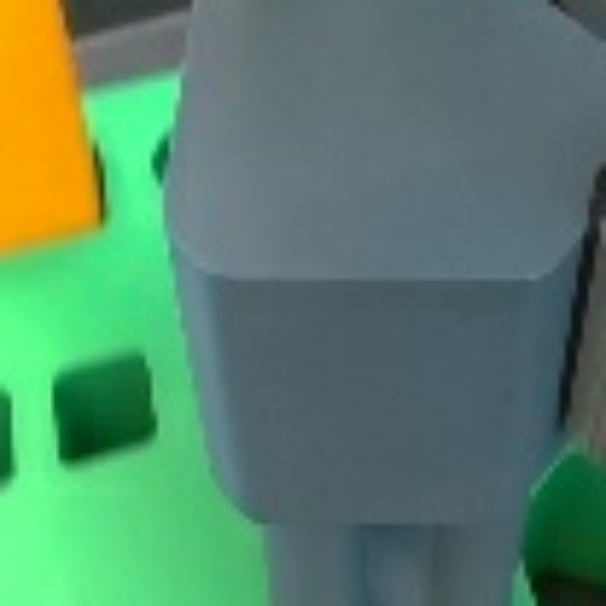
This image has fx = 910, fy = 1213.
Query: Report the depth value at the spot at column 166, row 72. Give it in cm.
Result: Estimated at 43.0 cm.
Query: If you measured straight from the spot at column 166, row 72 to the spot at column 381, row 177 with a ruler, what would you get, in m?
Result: It's about 0.329 m.
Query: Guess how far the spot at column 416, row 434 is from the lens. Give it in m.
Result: 0.125 m.
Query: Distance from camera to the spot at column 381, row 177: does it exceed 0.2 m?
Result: nope
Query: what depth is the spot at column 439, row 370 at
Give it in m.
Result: Roughly 0.116 m.
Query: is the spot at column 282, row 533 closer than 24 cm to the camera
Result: yep
